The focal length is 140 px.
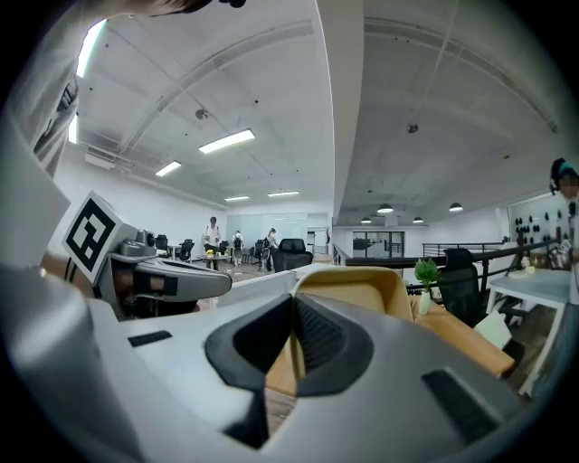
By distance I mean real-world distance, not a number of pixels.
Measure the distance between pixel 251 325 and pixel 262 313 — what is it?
13 mm

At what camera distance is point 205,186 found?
16.939 ft

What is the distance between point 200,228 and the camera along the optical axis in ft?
15.965

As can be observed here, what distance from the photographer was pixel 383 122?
1.912 m

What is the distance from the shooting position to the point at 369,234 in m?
5.085

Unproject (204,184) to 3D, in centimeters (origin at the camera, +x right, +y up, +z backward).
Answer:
(-381.9, 174.3, -512.3)

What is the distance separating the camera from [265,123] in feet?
8.031

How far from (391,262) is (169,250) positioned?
218.91 inches

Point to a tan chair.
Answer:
(362,289)

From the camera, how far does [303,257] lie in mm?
1680

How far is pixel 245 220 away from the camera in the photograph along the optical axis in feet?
18.968

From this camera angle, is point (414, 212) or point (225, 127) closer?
point (225, 127)

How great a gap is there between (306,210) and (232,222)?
336.3 cm

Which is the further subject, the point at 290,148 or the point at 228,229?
the point at 228,229

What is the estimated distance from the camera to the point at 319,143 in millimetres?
3026

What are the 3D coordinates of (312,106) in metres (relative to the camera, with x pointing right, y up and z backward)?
(0.359, 2.185, -2.010)

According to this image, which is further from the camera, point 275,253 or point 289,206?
point 289,206

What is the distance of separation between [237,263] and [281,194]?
130.72 inches
